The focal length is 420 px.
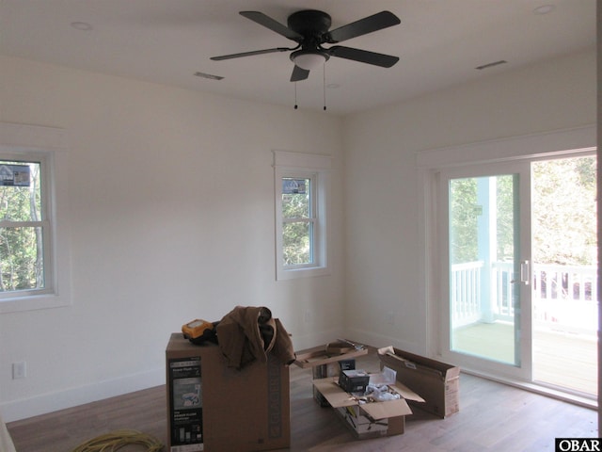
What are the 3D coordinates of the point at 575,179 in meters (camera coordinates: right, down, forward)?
(3.22, -0.55, 4.95)

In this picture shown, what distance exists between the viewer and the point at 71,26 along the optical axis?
271 centimetres

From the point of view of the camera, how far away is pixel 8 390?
10.5 ft

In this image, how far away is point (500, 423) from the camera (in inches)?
121

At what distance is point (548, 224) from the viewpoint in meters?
5.29

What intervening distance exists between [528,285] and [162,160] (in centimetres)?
352

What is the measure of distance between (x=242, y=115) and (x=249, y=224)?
1.16m

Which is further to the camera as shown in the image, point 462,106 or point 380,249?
point 380,249

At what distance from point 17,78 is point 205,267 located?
2.20 m

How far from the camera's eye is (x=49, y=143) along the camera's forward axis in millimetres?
3363

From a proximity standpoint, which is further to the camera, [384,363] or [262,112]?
[262,112]

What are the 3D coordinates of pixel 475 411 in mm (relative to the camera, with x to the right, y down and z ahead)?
(1356, 1444, 3271)

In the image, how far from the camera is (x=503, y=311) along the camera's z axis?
155 inches

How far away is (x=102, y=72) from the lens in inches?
140

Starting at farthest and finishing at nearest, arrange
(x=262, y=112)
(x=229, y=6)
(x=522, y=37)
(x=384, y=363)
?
(x=262, y=112) > (x=384, y=363) > (x=522, y=37) > (x=229, y=6)

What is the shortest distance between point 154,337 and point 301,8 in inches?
119

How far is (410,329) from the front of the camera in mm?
4590

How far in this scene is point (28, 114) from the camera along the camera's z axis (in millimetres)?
3287

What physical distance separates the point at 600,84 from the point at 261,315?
7.12ft

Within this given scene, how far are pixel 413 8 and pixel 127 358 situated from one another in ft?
11.7

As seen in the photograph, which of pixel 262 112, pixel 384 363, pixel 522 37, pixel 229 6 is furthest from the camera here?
pixel 262 112

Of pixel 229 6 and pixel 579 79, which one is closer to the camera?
pixel 229 6

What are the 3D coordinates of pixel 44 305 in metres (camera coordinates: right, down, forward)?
(-2.04, 0.63, 3.35)
